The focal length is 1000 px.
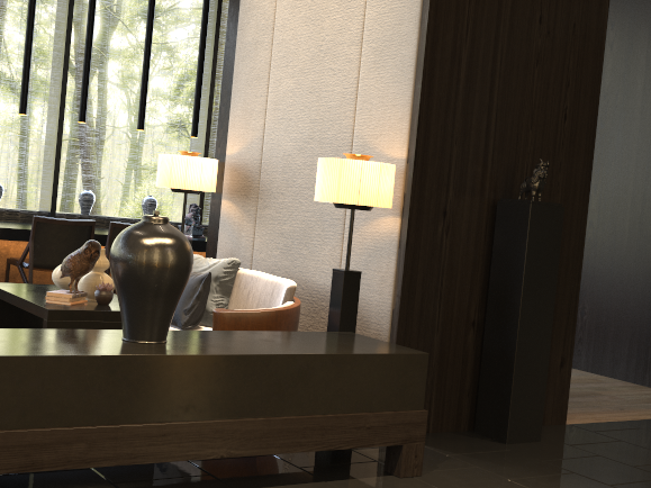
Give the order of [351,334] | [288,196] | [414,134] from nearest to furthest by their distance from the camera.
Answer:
1. [351,334]
2. [414,134]
3. [288,196]

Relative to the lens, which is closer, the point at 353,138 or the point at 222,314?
the point at 222,314

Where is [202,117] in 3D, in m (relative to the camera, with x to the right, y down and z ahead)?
(-1.24, -1.28, 10.12)

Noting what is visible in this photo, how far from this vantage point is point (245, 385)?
3.68m

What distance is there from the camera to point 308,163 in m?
5.64

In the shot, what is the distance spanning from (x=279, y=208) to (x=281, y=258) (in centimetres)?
30

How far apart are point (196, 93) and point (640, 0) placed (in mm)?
3749

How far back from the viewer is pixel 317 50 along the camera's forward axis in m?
5.63

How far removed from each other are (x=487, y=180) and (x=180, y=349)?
6.86ft

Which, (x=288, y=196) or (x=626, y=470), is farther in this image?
(x=288, y=196)

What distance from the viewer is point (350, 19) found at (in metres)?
5.38

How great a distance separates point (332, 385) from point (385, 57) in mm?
1943

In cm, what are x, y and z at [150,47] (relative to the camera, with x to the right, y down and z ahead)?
(-147, -165, 839)

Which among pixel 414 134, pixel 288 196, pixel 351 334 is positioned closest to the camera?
pixel 351 334

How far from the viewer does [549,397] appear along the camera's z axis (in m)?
5.45

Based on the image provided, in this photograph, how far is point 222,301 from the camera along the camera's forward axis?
18.5 feet

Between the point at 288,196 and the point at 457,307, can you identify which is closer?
the point at 457,307

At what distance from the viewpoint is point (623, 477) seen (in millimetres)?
4447

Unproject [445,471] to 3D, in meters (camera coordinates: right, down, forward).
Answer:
(0.52, 0.98, 4.27)

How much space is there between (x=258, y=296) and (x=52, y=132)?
4.66 metres

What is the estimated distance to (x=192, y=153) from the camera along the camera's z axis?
20.6 feet

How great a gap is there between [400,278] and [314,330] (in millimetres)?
833

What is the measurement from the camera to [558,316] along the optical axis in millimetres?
5442
